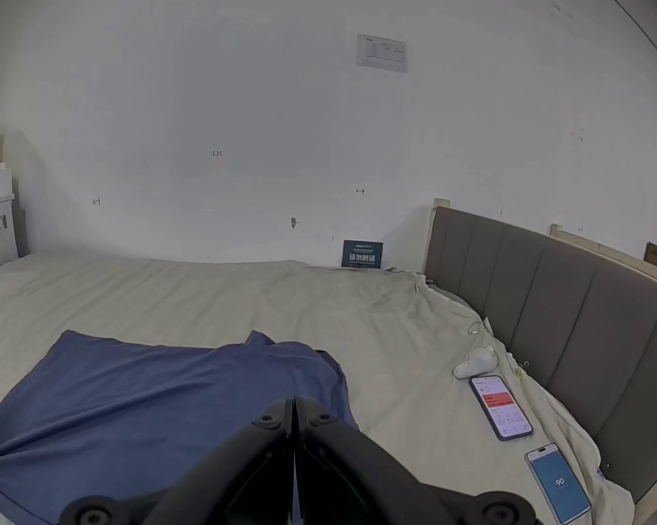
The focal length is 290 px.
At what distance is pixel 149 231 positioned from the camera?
1.136 metres

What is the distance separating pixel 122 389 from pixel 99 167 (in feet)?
3.910

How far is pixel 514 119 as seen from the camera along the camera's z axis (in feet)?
3.762

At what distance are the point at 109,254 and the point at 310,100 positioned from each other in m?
1.190

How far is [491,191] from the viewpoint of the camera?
4.068 ft

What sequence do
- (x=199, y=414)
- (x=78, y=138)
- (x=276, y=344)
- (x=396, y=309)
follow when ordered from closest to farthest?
(x=199, y=414), (x=276, y=344), (x=396, y=309), (x=78, y=138)

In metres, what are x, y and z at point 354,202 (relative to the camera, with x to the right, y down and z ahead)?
(0.115, -0.257, 1.203)

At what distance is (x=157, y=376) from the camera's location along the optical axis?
42.8cm

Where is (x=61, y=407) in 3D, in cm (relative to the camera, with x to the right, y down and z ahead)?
(-44.0, 24.1, 28.9)

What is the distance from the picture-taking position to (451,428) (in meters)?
0.400

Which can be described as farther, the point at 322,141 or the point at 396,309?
the point at 322,141

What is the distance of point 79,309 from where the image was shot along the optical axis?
582 mm

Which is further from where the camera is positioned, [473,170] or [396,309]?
[473,170]

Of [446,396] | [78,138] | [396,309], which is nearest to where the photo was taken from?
[446,396]

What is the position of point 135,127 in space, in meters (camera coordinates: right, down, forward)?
(-0.847, -0.628, 0.997)

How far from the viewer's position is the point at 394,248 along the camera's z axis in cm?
127.4

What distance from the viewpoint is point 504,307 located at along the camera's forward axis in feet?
2.109

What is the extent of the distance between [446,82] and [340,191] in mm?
729

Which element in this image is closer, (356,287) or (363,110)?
(356,287)

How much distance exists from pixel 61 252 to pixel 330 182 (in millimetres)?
1435

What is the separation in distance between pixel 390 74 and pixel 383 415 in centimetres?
124.9

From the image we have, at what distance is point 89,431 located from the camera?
27.6cm

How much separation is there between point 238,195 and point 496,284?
39.44 inches
